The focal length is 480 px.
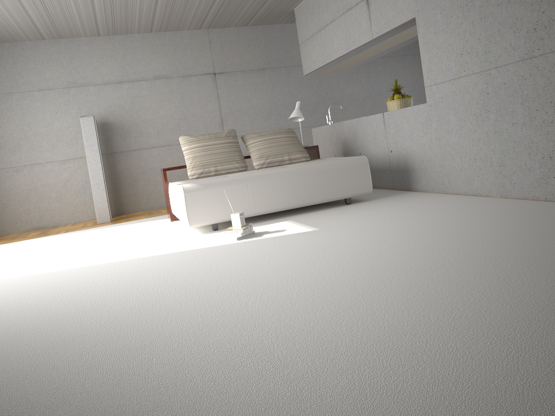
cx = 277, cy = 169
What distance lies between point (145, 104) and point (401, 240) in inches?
251

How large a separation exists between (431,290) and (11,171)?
7679 mm

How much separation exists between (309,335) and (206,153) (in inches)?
179

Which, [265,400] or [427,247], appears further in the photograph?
[427,247]

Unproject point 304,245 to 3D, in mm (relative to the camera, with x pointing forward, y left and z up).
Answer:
(3640, -204, -577)

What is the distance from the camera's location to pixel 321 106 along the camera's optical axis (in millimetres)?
9618

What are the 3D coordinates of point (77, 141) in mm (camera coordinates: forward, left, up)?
(8244, 3437, 483)

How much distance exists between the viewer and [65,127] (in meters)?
8.18

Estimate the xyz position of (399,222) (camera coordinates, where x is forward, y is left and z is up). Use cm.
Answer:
(398, -101, -44)

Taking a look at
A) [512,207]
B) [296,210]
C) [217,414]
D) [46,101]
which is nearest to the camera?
[217,414]

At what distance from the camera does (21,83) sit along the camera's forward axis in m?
7.98

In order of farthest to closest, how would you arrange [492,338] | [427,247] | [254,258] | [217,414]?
1. [254,258]
2. [427,247]
3. [492,338]
4. [217,414]

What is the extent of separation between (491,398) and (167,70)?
8.20 meters

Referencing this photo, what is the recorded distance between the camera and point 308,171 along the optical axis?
5.26m

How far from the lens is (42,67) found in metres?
8.08

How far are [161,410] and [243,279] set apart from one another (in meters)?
1.43

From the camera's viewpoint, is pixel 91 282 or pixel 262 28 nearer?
pixel 91 282

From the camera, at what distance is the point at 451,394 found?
1363 mm

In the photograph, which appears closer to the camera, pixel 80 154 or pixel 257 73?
pixel 80 154

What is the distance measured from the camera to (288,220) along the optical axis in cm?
501

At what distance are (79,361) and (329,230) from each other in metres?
2.46

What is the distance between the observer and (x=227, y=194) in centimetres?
498

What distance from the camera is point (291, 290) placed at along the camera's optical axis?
2.56 meters
